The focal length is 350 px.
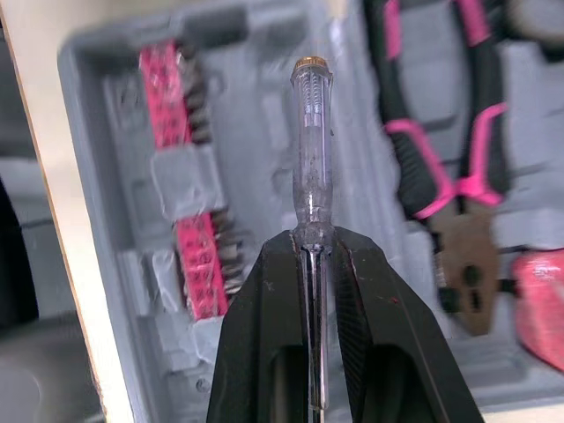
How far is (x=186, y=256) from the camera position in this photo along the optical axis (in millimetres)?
153

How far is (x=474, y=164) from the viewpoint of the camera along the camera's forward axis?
0.144 m

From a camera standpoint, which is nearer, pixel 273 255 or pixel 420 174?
pixel 273 255

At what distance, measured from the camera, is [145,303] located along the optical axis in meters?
0.158

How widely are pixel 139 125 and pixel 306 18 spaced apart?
0.293ft

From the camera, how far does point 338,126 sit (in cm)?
14.6

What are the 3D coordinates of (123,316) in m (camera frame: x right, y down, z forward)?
(-0.074, 0.048, 0.156)

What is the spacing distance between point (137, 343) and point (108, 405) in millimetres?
48

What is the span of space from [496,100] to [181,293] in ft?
0.535

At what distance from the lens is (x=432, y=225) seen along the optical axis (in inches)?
5.78

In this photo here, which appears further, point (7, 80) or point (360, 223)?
point (7, 80)

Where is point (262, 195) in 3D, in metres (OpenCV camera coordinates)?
(-0.010, -0.008, 0.155)

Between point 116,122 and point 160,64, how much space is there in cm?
3.5

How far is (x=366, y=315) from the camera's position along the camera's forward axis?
2.43 inches

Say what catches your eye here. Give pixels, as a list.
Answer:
- clear-handled screwdriver (312, 167)

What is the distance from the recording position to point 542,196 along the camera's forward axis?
0.148m

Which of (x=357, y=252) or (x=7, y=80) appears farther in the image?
(x=7, y=80)

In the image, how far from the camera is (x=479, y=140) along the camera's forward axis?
0.473 feet
